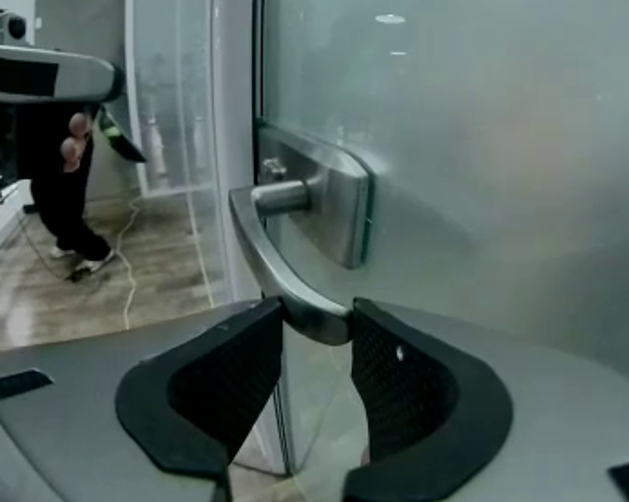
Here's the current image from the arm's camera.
Question: Give me the range from the camera to the point at (359, 187).
A. 8.0cm
B. 14.7cm
Answer: B

Question: please estimate depth for the handle located at (261, 252)
A. 4.3cm
B. 7.4cm
C. 12.5cm
Answer: C

Question: Are the camera and the point at (84, 66) more than 8cm apart?
A. No
B. Yes
Answer: B

Question: I'd like to know the distance between the handle located at (261, 252) and the point at (84, 66).
A. 14.8cm
B. 23.7cm
Answer: A

Question: What's the distance from my viewpoint to the point at (338, 8)?
A. 12.2cm
B. 1.5cm
C. 3.0cm
D. 6.0cm
Answer: A

Question: Tell me the distance from the camera to the point at (330, 53).
A. 14.3cm
B. 3.5cm
C. 1.7cm
D. 7.1cm
Answer: A

